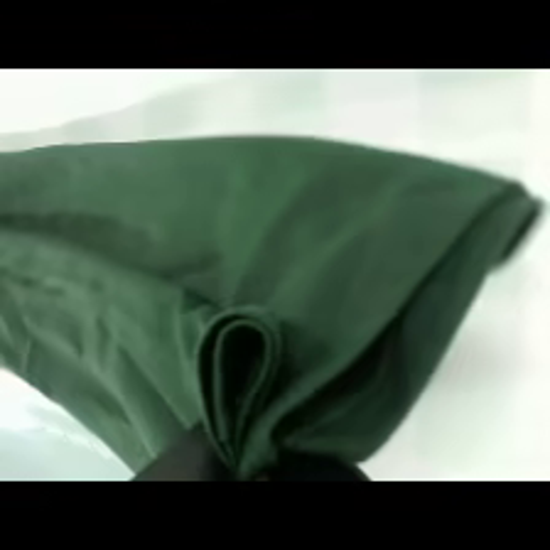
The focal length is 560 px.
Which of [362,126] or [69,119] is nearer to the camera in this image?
[362,126]

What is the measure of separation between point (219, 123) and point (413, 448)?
0.612 ft

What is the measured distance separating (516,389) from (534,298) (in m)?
0.039

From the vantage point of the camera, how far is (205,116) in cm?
29.4

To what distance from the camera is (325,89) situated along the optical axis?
24.7cm

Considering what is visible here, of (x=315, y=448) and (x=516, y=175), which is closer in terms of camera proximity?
(x=315, y=448)

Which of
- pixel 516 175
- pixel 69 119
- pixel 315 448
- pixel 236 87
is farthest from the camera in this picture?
pixel 69 119

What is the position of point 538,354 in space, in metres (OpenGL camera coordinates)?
(0.116, -0.019, -0.219)

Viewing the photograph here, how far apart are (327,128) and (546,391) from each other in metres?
0.142

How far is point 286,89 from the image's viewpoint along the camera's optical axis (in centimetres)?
25.9

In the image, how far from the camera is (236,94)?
0.909ft

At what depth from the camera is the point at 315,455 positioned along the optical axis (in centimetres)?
14.3

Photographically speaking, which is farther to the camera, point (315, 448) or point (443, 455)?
point (443, 455)

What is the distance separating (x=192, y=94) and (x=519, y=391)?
0.211 meters

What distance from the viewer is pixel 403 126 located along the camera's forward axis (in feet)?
0.751

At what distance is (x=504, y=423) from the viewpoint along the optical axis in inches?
9.24

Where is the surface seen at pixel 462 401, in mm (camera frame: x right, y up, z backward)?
(97, -41, -244)

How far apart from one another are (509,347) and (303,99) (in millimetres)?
139

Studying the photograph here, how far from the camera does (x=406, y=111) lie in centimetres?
22.7

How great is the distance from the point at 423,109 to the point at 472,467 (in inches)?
6.08

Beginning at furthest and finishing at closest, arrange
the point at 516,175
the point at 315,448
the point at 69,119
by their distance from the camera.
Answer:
the point at 69,119 → the point at 516,175 → the point at 315,448

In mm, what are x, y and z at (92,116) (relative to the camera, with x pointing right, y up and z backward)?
(-92, 118, -352)

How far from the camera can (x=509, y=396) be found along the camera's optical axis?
9.07 inches
